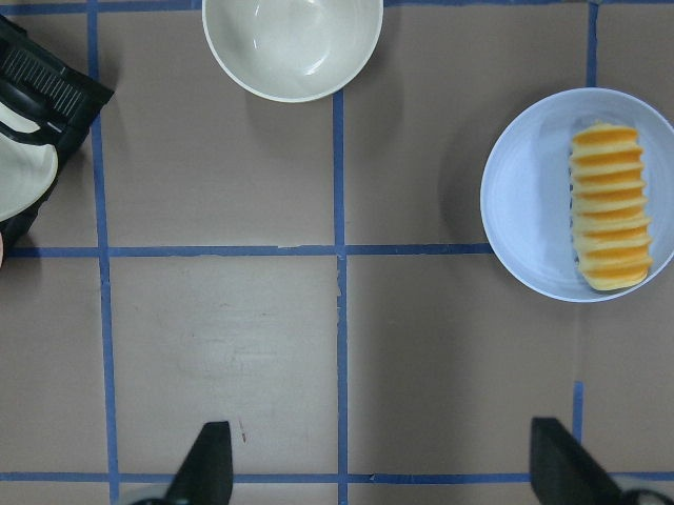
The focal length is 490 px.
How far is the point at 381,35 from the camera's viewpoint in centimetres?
46.8

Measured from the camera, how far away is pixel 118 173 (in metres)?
0.484

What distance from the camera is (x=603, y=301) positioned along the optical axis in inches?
19.19

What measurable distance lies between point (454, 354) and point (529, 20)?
0.333m

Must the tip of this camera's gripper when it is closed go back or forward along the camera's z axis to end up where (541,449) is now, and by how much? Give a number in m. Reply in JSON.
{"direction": "back", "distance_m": 0.023}

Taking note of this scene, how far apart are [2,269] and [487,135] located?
505mm

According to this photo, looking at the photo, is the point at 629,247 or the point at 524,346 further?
the point at 524,346

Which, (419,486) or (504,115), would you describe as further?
(419,486)

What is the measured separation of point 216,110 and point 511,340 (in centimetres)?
37.2

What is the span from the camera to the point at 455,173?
47.8 cm

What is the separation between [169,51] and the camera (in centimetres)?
47.3

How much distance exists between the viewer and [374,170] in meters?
0.479

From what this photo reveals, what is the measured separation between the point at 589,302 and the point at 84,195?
1.692ft

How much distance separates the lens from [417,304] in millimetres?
490

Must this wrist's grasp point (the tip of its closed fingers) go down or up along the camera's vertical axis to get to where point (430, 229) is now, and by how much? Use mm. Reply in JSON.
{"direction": "up", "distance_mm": 80}

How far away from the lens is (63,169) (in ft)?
1.591

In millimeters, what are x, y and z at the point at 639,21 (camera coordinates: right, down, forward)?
(285, -220, 462)

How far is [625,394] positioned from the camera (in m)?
0.495

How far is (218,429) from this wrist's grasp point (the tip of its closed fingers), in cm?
5.2

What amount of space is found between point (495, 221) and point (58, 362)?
0.465m

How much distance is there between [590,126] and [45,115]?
51.6 centimetres

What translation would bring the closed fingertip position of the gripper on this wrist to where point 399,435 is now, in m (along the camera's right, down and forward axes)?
(0.048, 0.131, 0.342)

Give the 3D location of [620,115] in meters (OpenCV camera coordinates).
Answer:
(0.265, -0.130, 0.462)

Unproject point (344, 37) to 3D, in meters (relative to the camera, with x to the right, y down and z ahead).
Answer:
(0.003, -0.203, 0.462)
